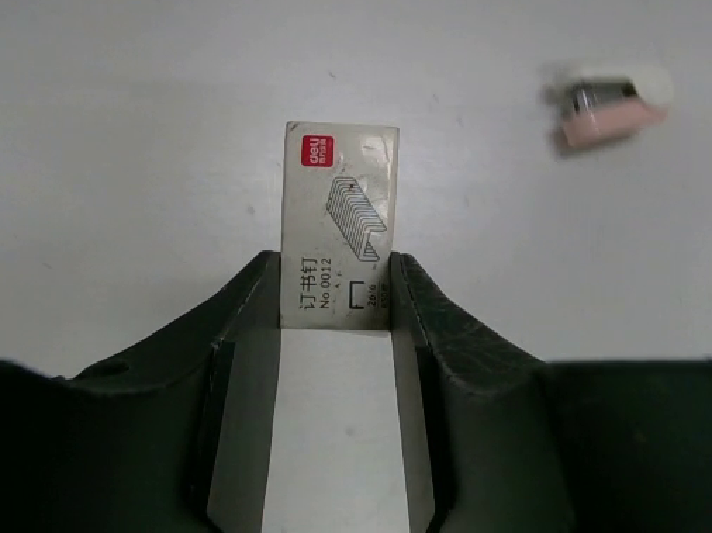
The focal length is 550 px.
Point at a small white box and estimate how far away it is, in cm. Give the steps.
Location: (341, 175)
Endpoints: (334, 328), (342, 126)
Size in pixels = sqrt((342 - 334)^2 + (328 - 126)^2) = 202 px
Actual size ≈ 5.5 cm
Depth = focal length * actual size / size in pixels = 550 * 5.5 / 202 = 15.0 cm
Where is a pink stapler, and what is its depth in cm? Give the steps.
Location: (612, 100)
Endpoints: (564, 106), (669, 106)
Size in pixels = 669 - 564 = 105 px
Actual size ≈ 5.9 cm
Depth = focal length * actual size / size in pixels = 550 * 5.9 / 105 = 30.9 cm
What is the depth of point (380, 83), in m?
0.298
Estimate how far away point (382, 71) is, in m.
0.300
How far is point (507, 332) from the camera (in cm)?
28.2
